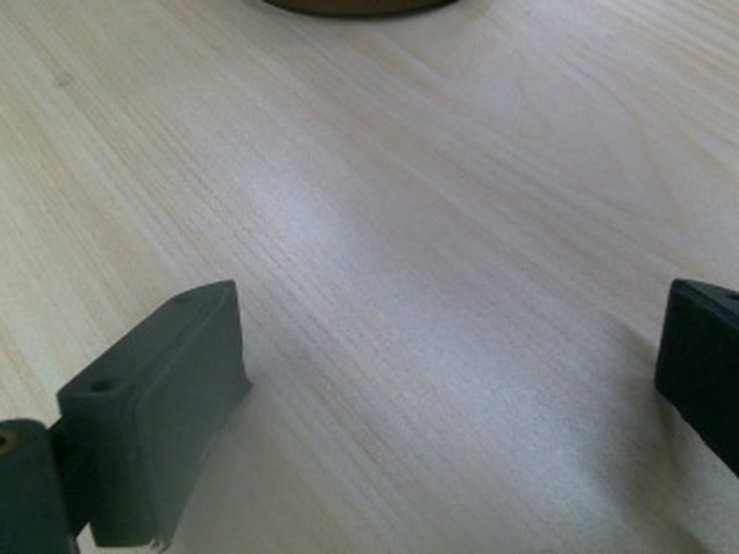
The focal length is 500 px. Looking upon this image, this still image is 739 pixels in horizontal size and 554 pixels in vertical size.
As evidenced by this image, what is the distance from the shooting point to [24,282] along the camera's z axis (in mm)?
118

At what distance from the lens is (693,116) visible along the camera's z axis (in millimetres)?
130

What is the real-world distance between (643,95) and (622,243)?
51 mm

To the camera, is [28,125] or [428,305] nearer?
[428,305]

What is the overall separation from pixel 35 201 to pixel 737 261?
0.168 m

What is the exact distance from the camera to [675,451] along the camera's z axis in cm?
9.0

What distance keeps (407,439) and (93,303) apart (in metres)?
0.075

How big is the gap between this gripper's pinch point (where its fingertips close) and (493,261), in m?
0.015

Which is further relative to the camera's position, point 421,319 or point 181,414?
point 421,319

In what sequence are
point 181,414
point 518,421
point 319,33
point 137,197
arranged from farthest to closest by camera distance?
point 319,33 > point 137,197 > point 518,421 > point 181,414

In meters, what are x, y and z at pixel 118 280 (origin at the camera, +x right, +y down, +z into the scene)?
(-0.056, 0.001, 0.116)

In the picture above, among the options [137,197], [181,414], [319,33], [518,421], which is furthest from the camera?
[319,33]

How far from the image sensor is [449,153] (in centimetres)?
12.8

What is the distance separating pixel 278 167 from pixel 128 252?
0.041m

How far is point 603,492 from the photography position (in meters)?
0.088

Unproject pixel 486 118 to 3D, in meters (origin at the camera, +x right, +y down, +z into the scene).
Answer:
(0.032, -0.043, 0.133)

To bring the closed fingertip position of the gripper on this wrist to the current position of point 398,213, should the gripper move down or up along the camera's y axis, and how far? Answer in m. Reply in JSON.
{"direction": "up", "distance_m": 0.022}

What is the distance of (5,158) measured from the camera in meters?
0.136

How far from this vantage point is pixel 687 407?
0.079 metres

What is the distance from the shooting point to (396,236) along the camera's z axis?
11.7 cm

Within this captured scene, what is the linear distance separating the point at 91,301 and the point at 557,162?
11.5 cm

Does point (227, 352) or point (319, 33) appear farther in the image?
point (319, 33)

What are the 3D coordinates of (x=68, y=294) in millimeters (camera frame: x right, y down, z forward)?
(-66, 4, 116)

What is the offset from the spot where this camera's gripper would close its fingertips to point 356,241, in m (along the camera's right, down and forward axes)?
(-0.020, -0.015, 0.006)

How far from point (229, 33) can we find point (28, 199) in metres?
0.074

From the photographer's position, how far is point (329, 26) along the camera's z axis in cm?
15.4

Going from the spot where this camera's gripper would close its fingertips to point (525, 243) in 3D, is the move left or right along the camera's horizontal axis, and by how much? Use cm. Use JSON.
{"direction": "right", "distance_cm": 1.9}
